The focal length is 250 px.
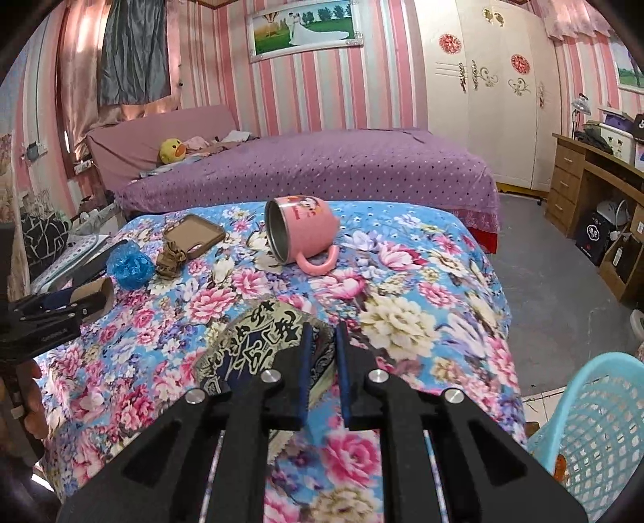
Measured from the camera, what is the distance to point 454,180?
0.790m

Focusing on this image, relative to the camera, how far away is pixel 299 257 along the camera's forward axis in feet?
0.869

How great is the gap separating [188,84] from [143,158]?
3.828 feet

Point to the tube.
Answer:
[83,291]

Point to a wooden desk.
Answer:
[583,181]

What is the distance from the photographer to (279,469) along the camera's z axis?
10.9 cm

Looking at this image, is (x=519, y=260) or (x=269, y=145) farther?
(x=269, y=145)

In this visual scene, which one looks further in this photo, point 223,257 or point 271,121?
point 271,121

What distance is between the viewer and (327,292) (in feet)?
0.786

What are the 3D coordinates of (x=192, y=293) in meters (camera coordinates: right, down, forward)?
(-0.154, 0.034, 0.263)

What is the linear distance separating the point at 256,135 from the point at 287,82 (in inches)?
30.78

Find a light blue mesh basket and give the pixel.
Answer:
(595, 426)

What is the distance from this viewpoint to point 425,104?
186.4 cm

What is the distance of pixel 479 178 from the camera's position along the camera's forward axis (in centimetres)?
75.7

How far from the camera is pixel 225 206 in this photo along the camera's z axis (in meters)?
0.445

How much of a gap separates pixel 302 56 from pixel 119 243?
9.335 ft

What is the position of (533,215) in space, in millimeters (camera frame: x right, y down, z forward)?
(1740, -404, 1473)

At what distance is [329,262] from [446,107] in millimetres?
2218

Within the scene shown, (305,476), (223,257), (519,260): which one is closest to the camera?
(305,476)

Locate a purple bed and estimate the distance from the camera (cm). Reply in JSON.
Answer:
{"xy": [322, 169], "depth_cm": 89.2}

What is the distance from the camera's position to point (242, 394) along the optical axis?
0.215 feet
